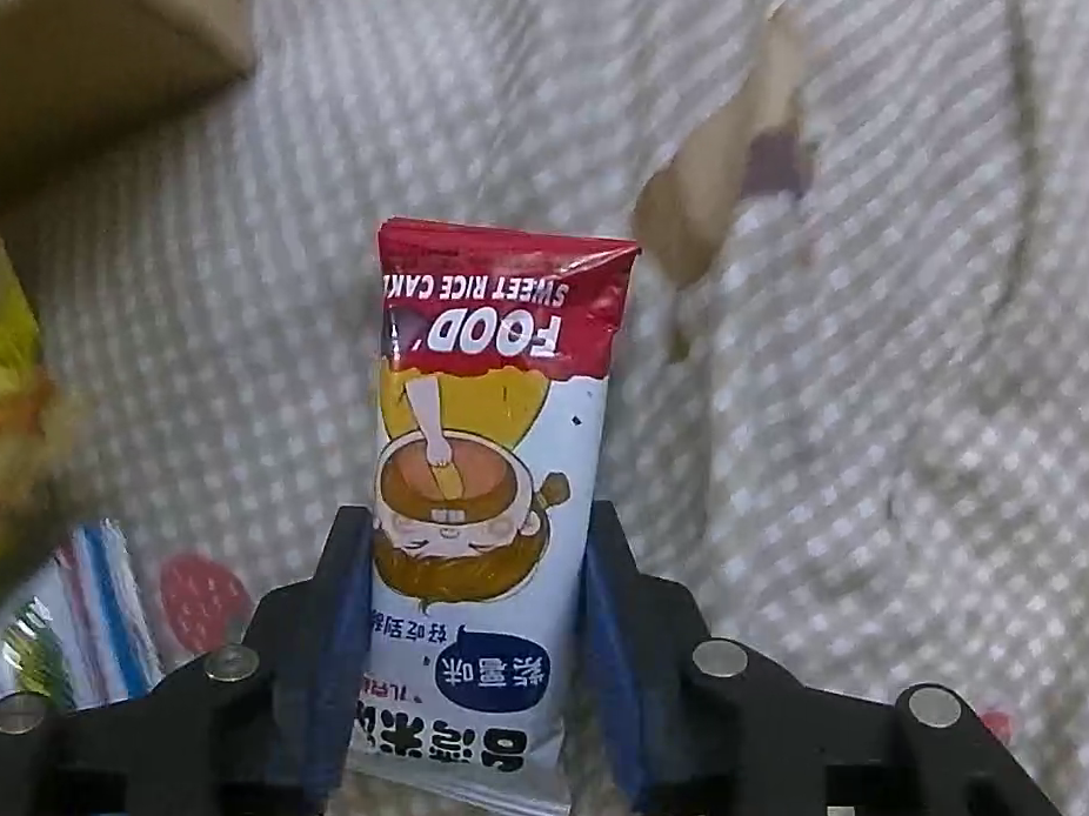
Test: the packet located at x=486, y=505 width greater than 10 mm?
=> Yes
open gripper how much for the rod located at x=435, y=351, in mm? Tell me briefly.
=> No rod in view, so I can't say.
